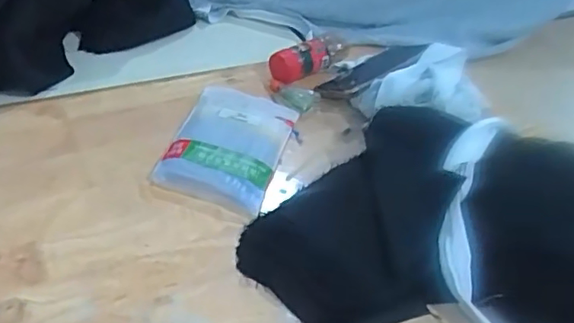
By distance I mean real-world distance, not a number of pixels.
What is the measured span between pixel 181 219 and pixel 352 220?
158mm

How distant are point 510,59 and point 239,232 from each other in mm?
523

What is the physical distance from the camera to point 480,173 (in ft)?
1.74

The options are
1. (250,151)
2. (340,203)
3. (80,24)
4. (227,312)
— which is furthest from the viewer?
(80,24)

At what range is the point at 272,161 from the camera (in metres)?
0.60

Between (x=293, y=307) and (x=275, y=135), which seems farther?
(x=275, y=135)

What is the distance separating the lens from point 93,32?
76.7cm

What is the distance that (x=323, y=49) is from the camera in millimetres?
719

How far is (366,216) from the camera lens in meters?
0.53

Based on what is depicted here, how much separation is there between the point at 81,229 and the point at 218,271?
0.13m

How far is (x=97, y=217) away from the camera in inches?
20.46

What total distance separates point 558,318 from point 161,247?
33.2 centimetres

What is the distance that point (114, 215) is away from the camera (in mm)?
525

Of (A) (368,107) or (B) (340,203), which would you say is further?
(A) (368,107)

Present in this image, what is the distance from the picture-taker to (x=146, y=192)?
21.74 inches

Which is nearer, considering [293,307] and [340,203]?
[293,307]

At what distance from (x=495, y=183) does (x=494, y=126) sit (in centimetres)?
6.8

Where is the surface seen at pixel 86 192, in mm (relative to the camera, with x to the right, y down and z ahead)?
(-196, 30, 537)

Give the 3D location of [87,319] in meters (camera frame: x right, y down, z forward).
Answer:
(-0.158, 0.125, 0.439)

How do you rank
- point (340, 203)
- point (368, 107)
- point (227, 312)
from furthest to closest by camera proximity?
point (368, 107) → point (340, 203) → point (227, 312)

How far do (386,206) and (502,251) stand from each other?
101 millimetres

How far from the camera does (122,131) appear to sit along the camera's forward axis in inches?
24.03

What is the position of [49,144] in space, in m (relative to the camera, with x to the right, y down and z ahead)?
(-0.252, -0.018, 0.581)
